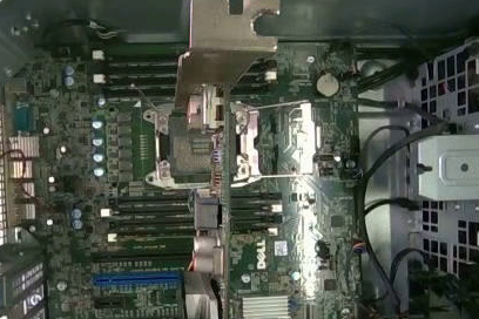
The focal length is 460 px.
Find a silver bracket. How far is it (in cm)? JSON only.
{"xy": [464, 167], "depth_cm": 34.2}
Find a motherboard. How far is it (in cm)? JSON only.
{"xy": [107, 206], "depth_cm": 40.6}
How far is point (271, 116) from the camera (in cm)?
40.9
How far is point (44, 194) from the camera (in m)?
0.40
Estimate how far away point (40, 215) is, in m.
0.40
